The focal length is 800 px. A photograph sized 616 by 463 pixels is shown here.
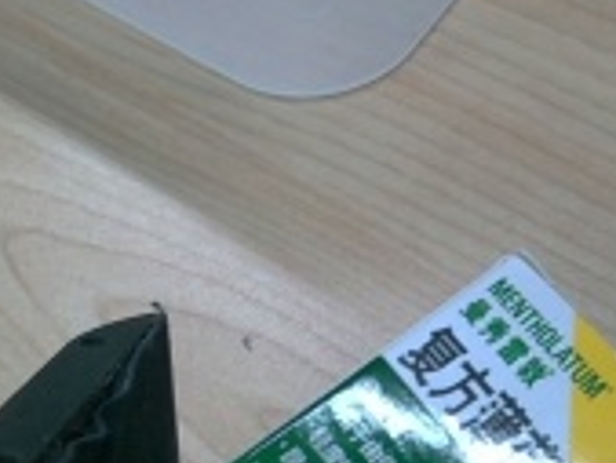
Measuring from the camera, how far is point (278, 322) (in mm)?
154

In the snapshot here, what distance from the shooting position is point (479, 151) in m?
0.17

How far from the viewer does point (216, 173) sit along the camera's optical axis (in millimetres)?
172

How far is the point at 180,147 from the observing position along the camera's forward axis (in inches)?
6.95

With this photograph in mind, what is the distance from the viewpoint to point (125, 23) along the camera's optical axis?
19.5 centimetres

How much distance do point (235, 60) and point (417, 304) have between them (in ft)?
0.24

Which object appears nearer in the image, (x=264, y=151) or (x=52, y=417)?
(x=52, y=417)

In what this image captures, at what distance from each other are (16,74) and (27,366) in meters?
0.07

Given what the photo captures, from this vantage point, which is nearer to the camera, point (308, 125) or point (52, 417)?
point (52, 417)

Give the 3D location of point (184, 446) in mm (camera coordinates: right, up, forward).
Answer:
(-22, -39, 145)

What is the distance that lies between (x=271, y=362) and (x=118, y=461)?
0.07 metres

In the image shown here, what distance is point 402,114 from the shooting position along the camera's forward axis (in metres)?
0.17

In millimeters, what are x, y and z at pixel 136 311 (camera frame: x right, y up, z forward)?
(-33, -16, 159)

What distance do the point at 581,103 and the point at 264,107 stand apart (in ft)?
0.23

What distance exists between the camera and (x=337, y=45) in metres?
0.18

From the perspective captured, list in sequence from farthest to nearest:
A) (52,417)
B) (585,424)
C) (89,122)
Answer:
(89,122) → (585,424) → (52,417)

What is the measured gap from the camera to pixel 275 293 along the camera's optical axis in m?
0.16

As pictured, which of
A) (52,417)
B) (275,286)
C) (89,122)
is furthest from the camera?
(89,122)

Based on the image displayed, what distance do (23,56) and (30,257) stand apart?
0.05 meters

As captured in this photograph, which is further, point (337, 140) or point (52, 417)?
point (337, 140)

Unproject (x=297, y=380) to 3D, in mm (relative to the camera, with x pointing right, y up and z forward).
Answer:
(-2, -28, 148)

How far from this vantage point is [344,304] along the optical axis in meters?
0.15

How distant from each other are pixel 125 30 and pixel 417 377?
0.13m
